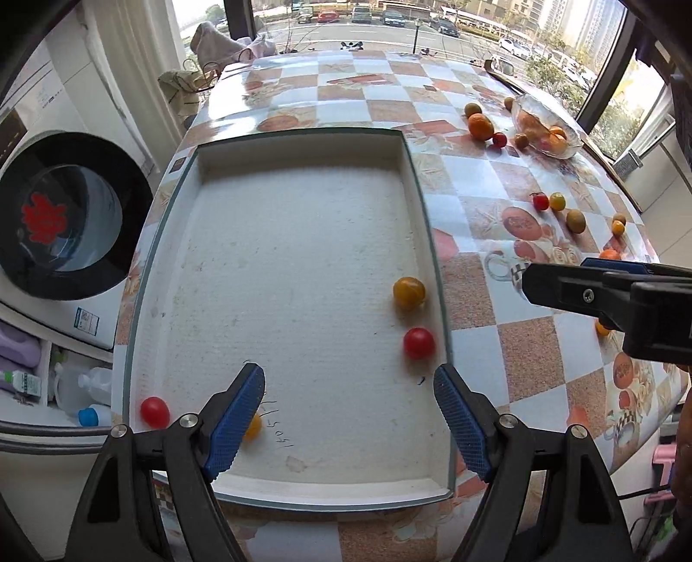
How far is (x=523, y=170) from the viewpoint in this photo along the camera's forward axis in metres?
0.26

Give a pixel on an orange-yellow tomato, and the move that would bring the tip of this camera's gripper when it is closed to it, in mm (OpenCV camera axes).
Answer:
(409, 293), offset (41, -36, 44)

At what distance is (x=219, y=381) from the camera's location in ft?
0.53

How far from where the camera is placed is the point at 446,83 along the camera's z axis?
338 mm

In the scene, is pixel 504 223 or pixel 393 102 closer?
pixel 504 223

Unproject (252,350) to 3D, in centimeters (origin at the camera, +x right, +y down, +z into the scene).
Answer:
(-6.5, 3.7, 17.0)

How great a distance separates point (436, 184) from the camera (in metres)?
0.23

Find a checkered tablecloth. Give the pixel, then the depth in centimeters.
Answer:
[489, 173], 24.7 centimeters

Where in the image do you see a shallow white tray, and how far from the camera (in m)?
[299, 268], 0.193 m

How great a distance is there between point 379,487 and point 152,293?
0.21 m

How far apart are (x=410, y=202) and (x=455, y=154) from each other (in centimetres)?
11.6

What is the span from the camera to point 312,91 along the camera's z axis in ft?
1.01

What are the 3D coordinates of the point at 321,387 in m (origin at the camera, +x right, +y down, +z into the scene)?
(-0.018, 0.059, 0.162)

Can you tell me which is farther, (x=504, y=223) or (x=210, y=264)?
(x=504, y=223)

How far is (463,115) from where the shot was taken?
11.60 inches

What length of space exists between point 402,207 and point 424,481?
21.3 cm

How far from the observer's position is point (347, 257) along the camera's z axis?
19.8 cm

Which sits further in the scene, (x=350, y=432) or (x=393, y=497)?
(x=350, y=432)

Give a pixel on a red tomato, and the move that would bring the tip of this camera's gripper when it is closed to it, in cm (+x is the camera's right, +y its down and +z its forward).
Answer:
(418, 343), offset (4.4, -0.5, 2.9)

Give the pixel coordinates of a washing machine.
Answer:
(65, 216)

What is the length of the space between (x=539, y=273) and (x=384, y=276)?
0.11m

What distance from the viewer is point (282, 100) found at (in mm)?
299
